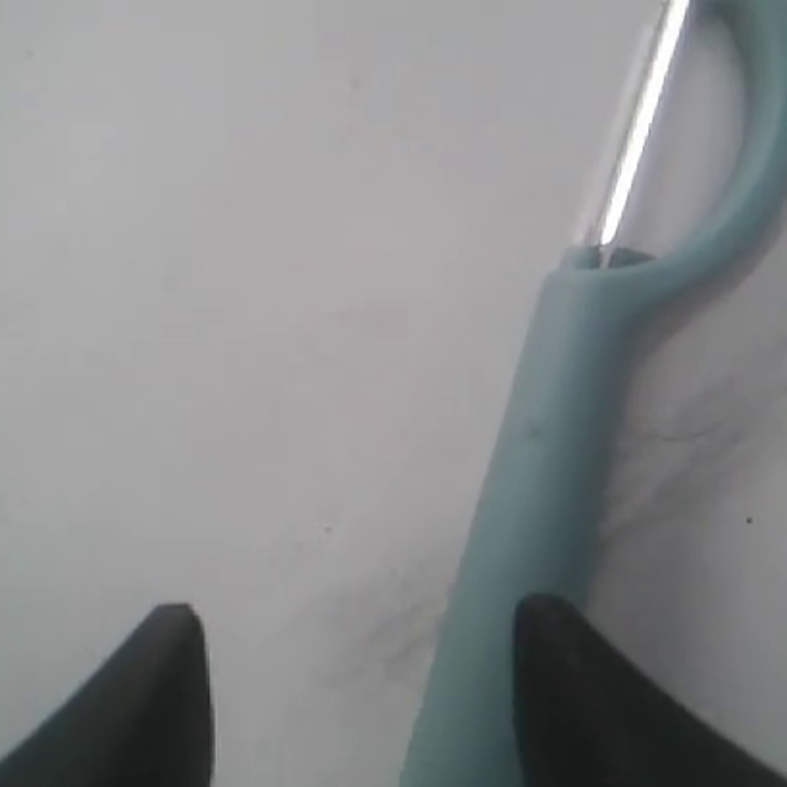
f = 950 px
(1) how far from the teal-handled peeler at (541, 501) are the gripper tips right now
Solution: Around 4.6 cm, I'd say.
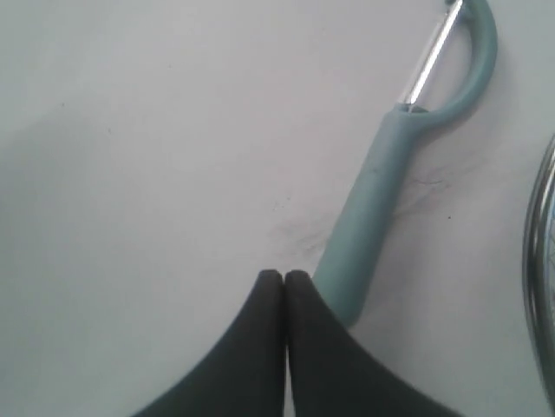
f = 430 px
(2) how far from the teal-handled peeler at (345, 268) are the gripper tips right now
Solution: Around 6.1 cm, I'd say.
